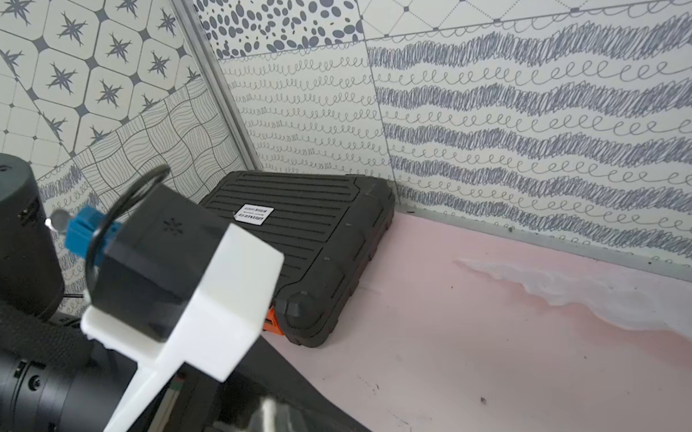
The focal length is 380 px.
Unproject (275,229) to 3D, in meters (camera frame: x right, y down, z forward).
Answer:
(-0.114, 0.019, 0.597)

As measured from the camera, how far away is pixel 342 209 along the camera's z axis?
0.594 meters

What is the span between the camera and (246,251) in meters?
0.108

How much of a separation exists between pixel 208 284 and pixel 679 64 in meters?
0.467

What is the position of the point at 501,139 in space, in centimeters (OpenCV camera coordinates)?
(19.0, -9.2, 53.9)

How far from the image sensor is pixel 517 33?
1.488 feet

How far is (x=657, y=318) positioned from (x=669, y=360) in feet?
0.150

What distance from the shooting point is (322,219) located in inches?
23.10

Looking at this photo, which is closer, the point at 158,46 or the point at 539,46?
the point at 539,46

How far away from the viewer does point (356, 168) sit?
2.408 feet

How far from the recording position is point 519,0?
43.3 centimetres

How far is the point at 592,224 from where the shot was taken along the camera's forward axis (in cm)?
54.6

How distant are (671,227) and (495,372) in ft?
0.805

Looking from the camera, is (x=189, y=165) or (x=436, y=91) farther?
(x=189, y=165)

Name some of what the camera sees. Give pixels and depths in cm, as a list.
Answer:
- black case [321,234]: 56.3 cm

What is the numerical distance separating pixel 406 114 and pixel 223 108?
0.439 m

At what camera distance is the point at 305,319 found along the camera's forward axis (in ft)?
1.548

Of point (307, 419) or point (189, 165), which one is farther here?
point (189, 165)
